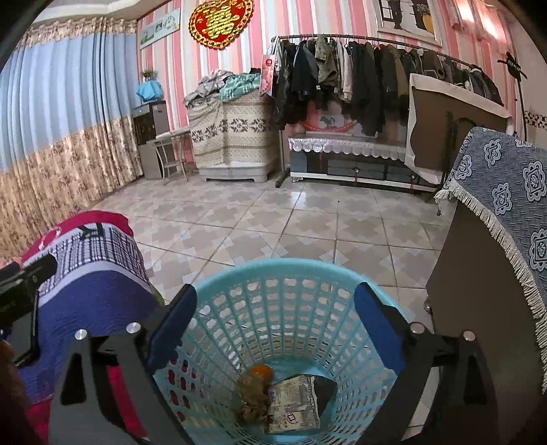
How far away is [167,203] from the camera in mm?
1666

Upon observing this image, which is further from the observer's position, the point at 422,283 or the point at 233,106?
the point at 233,106

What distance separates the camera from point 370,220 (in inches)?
48.75

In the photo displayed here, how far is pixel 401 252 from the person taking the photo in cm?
95.4

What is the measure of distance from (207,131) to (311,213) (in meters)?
1.210

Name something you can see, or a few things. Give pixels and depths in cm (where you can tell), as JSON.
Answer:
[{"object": "flat printed packet", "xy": [294, 404], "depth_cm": 22.3}, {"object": "light blue mesh basket", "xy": [291, 265]}, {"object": "blue fringed cloth", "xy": [496, 192]}, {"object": "brown crumpled wad", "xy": [251, 397], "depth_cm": 26.1}, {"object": "clothes rack", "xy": [359, 68], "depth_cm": 112.5}]

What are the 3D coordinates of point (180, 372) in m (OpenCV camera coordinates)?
(-0.098, 0.154, 0.163)

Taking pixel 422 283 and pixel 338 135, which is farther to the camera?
pixel 338 135

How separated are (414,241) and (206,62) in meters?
2.594

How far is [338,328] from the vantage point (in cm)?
25.5

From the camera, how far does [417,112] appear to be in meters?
1.013

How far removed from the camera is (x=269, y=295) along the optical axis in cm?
27.1

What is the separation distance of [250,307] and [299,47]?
5.701ft

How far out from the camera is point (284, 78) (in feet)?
4.196

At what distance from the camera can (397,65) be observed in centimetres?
100.4

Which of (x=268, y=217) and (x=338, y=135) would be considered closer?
(x=268, y=217)

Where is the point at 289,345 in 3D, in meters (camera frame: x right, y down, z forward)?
(0.025, 0.205, 0.318)

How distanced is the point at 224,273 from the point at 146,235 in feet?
4.295
